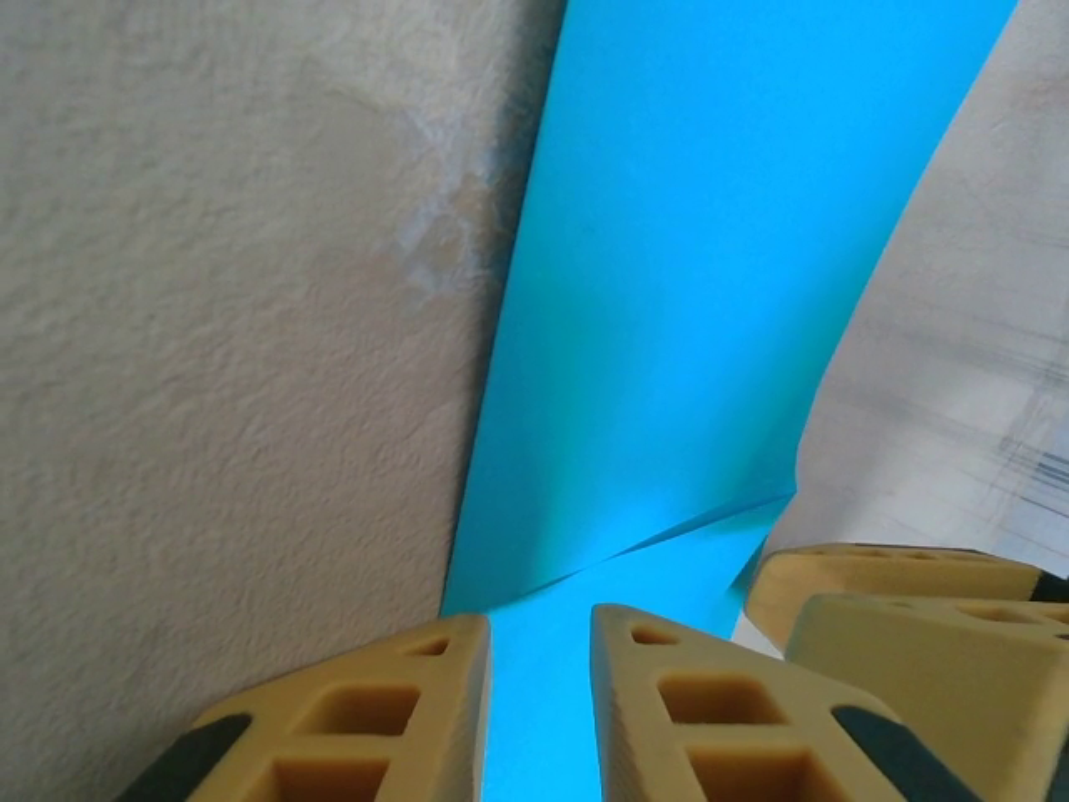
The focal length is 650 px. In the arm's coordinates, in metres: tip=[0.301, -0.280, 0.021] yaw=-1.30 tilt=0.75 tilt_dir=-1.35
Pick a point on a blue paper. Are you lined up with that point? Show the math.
Blue paper: pixel (732, 154)
Going straight down, the gripper lands at: (515, 619)
Offset right in the image ≈ 0.036 m
Offset up in the image ≈ 0.062 m
Image right, in the arm's axes = (cos(yaw), sin(yaw)) = (cos(-1.30), sin(-1.30)) = (0.267, -0.964)
Image up, in the arm's axes = (-sin(yaw), cos(yaw)) = (0.964, 0.267)
Move = offset right × image right + offset up × image up = 0.036 × (0.267, -0.964) + 0.062 × (0.964, 0.267) = (0.069, -0.018) m
Goal = tip + move = (0.301, -0.280) + (0.069, -0.018) = (0.370, -0.298) m
Distance to move = √(0.069² + (-0.018)²) = 0.071 m
Lined up (within 0.02 m)? 0.071 ≥ 0.02, so no
